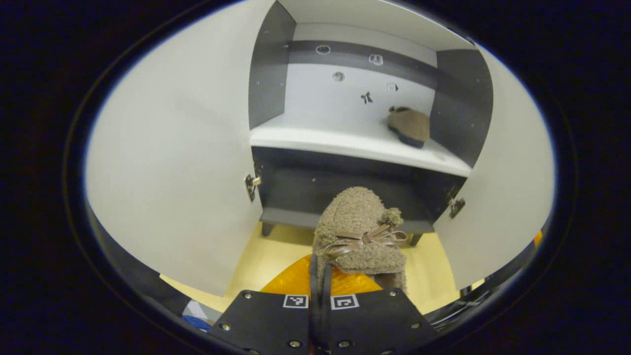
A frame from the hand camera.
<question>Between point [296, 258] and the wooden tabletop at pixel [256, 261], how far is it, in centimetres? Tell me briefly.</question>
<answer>About 7.4 cm.</answer>
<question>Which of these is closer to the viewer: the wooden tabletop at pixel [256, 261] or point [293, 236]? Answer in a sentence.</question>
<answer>That would be the wooden tabletop at pixel [256, 261].</answer>
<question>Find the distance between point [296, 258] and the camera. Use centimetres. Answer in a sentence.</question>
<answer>The camera is 25.0 cm from point [296, 258].</answer>
